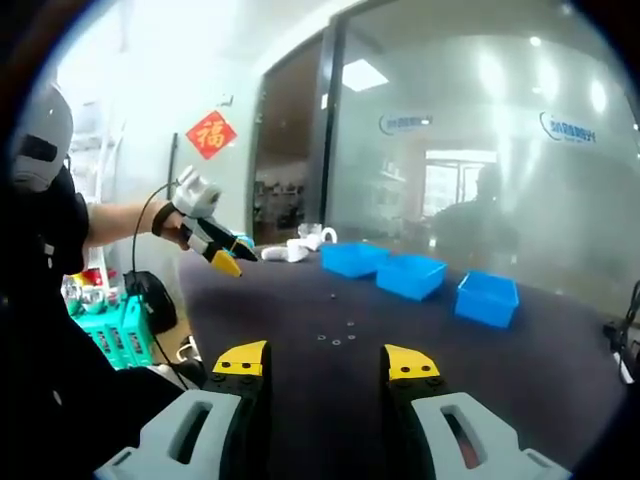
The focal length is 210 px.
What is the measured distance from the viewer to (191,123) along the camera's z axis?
4.004 feet

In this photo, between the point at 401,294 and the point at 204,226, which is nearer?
the point at 204,226

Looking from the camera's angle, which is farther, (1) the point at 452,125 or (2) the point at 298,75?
(2) the point at 298,75

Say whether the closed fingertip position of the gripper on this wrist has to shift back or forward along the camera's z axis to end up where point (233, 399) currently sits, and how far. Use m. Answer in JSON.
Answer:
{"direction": "back", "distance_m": 0.072}

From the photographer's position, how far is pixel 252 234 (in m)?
1.764

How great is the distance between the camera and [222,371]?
0.234ft

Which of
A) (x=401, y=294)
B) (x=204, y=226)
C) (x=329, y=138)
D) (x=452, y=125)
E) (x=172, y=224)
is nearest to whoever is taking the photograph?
(x=172, y=224)

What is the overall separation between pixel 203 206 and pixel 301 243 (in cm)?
47.3

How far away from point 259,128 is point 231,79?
1.935 ft

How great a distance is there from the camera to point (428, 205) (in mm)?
675

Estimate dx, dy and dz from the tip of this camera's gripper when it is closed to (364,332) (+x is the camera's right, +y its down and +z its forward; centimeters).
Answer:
(3.5, 6.2, 14.5)

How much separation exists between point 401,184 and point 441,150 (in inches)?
8.03

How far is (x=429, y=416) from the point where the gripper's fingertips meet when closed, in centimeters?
8.3

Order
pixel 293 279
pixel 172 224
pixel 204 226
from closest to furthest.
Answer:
pixel 172 224, pixel 204 226, pixel 293 279

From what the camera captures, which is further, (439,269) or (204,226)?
(439,269)

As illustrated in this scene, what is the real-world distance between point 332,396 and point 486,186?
0.686 m

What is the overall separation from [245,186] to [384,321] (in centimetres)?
170.2

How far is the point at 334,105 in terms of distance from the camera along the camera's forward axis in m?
0.913

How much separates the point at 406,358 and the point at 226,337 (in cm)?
22.7

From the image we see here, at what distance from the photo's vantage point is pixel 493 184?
1.626 ft

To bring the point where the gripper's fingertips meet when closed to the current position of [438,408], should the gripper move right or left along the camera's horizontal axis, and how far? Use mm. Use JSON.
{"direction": "right", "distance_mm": 26}

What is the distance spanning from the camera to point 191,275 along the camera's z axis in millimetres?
410

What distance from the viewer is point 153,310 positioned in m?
1.054

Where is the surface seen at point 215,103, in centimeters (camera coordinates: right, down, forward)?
(-96.5, -120.8, 128.3)

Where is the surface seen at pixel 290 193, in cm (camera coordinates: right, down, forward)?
(-27.7, -37.3, 142.5)

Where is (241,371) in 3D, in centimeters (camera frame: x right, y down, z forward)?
(-3.8, 5.3, 7.4)

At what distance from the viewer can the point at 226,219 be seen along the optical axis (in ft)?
5.316
